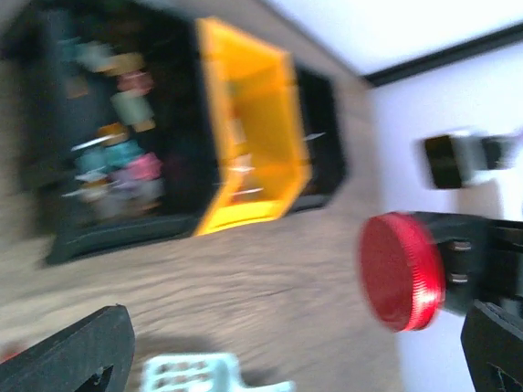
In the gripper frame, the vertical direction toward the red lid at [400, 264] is down.
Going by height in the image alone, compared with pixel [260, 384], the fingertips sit higher.
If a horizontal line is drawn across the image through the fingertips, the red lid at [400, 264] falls above it.
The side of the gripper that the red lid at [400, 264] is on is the right.
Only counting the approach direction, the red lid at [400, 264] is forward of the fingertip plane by 7 cm.
